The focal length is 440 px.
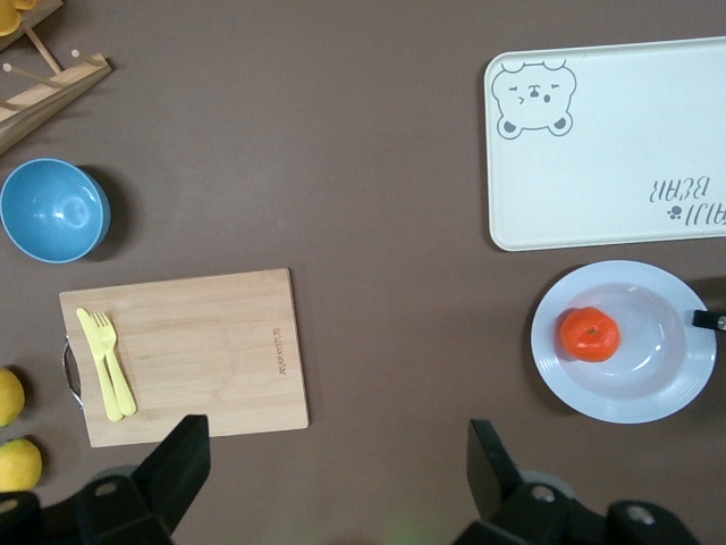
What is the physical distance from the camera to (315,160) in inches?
24.01

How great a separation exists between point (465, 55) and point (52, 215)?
23.90 inches

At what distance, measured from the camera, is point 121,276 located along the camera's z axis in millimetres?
632

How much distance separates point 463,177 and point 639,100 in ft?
0.854

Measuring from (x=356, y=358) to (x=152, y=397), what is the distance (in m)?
0.307

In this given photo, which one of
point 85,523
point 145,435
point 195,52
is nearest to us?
point 85,523

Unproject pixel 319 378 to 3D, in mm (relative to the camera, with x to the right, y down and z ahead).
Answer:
(-70, 150, 652)

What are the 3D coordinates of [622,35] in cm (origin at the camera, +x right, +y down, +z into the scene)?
(34.4, -32.5, 58.7)

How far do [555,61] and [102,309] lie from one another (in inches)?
28.28

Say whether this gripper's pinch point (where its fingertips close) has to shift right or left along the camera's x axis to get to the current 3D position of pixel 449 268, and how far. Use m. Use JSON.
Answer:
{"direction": "right", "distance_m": 0.130}

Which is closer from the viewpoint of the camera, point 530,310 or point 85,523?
point 85,523

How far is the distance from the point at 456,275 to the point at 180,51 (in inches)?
19.19

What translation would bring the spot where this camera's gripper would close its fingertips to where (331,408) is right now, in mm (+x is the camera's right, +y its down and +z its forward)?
(-42, 134, 495)

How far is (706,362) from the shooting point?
63.2 cm

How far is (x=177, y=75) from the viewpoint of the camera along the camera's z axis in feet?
1.946

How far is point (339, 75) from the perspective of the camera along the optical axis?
59.4 centimetres

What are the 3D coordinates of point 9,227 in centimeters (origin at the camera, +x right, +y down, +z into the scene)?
(-46.7, -6.5, 57.0)

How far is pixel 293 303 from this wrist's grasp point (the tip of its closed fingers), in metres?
0.474

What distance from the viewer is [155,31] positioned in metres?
0.585

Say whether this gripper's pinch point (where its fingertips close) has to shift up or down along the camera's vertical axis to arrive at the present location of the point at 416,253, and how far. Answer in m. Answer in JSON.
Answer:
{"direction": "up", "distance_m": 0.096}

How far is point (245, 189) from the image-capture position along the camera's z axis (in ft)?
2.018

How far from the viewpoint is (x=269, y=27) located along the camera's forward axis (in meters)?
0.585

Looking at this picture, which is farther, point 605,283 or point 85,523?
point 605,283

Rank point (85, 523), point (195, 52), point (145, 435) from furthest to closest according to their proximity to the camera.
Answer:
1. point (145, 435)
2. point (195, 52)
3. point (85, 523)

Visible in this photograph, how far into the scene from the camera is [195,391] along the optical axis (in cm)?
64.2

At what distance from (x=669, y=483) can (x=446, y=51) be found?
0.728 metres
